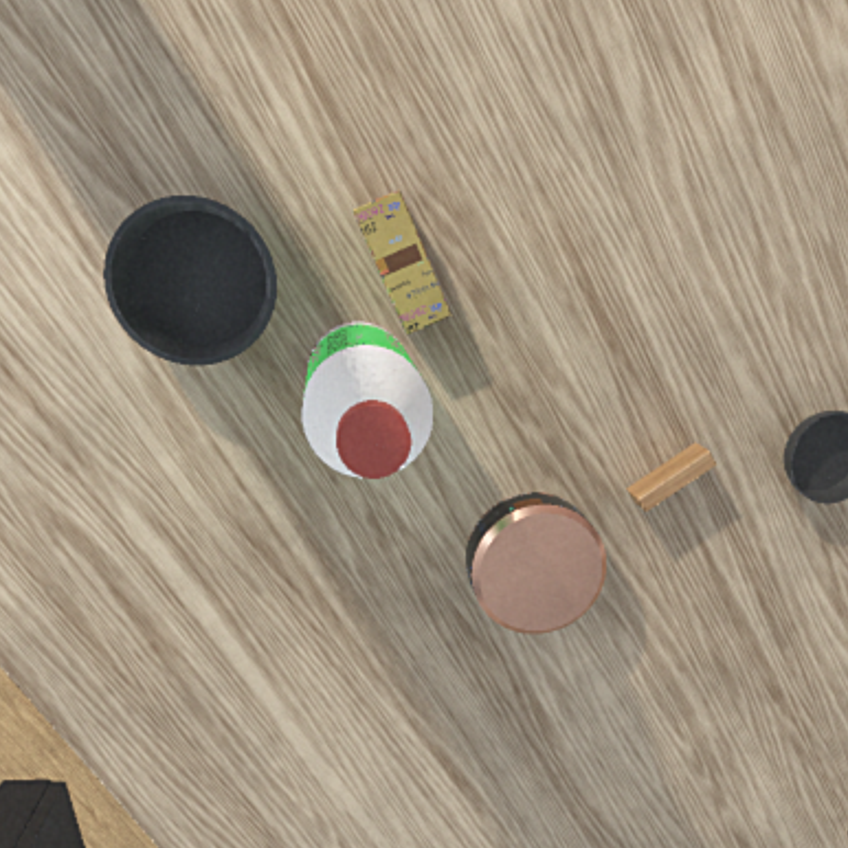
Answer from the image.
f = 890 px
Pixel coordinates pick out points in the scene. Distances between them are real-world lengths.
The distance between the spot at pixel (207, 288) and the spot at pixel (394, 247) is 107 millimeters.
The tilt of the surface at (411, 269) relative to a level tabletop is 0°.
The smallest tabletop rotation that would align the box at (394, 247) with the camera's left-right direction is 67°.
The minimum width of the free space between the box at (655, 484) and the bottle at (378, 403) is 155 millimeters.
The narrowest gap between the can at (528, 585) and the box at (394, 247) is 121 millimeters.
